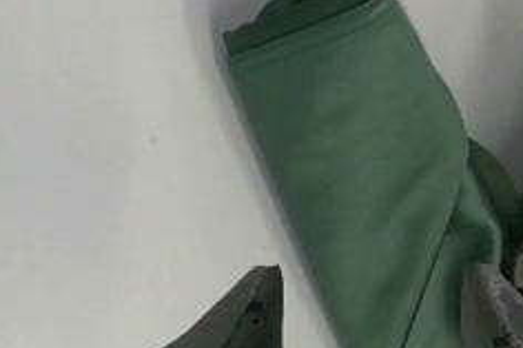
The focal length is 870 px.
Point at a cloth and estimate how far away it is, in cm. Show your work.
Position in the image: (395, 202)
Opposite edges: (323, 301), (509, 223)
Size in the image = √((509 - 323)² + (301 - 223)²) = 202 px
True size ≈ 7.9 cm
Depth = focal length · true size / size in the image = 870 · 7.9 / 202 = 34.0 cm
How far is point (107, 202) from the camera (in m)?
0.292
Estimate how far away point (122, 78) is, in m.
0.293
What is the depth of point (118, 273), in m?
0.294
